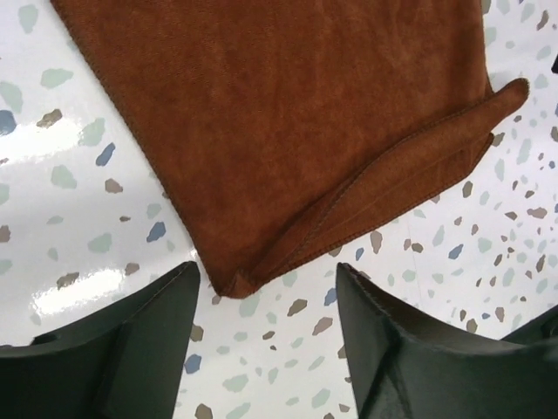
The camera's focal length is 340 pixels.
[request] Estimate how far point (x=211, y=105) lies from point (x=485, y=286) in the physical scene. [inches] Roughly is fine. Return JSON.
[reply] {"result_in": 13}
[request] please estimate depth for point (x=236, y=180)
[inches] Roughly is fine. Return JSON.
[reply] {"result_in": 9}
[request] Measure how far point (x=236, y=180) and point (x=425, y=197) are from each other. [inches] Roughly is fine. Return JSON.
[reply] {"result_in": 7}
